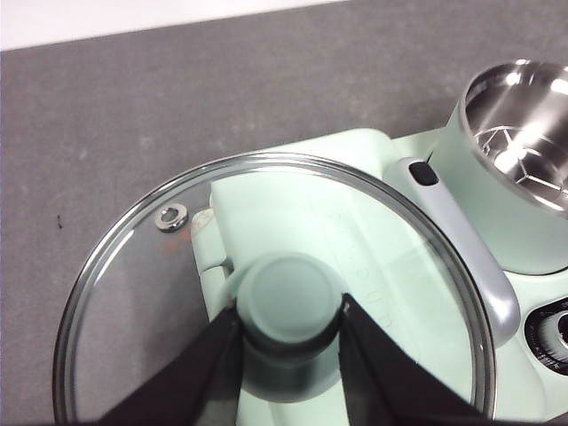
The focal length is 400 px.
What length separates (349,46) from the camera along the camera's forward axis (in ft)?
1.834

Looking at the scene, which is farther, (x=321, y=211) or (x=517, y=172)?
(x=517, y=172)

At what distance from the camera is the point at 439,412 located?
0.067 m

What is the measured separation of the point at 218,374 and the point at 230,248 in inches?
3.82

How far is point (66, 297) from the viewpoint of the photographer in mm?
348

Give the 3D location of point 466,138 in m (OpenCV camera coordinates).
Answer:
(0.126, -0.054, 0.292)

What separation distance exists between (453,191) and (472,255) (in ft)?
0.259

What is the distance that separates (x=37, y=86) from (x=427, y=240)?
501mm

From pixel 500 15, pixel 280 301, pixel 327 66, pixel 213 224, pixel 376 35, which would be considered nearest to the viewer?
pixel 280 301

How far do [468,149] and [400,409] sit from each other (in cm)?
26.1

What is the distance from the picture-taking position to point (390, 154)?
1.131 feet

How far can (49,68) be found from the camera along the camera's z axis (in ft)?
1.634

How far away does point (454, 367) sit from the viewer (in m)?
0.157

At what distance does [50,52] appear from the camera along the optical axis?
1.685 feet

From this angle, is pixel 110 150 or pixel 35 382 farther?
pixel 110 150

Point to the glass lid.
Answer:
(267, 292)

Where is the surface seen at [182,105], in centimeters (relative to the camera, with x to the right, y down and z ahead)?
(-12.9, -12.9, 48.1)

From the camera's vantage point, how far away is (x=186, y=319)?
17.6 centimetres
